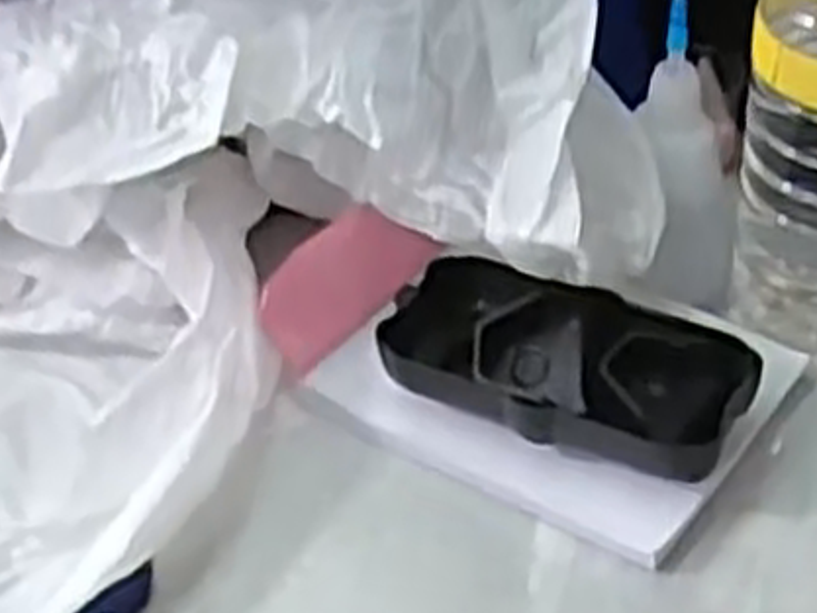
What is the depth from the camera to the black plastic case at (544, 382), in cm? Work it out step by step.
Opposite edges: (387, 317), (744, 414)
Actual span across the line of sight: about 11.2 cm
Span in the image = sqrt((744 - 387)^2 + (414 - 317)^2) = 370 px
Focal length: about 1450 px
Depth = focal length * actual span / span in the image = 1450 * 11.2 / 370 = 43.9 cm
